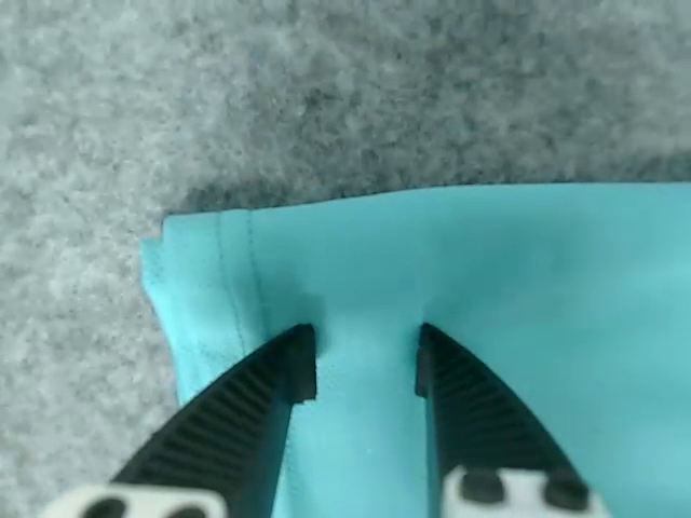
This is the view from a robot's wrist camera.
Operator: Find the real distance, not the image one, between the surface at x=464, y=367 and the surface at x=257, y=196. [millimetres]
Robot: 61
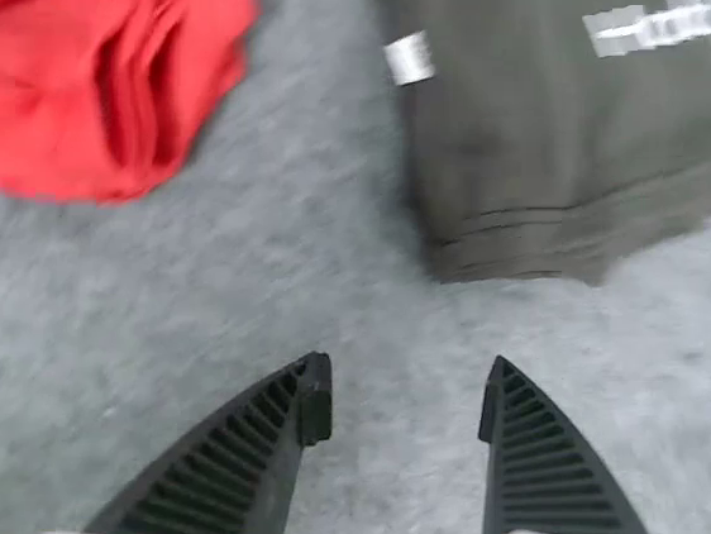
Operator: Find the real distance, not the image one, between the surface at x=119, y=48 and the surface at x=550, y=77. [millimetres]
Robot: 159
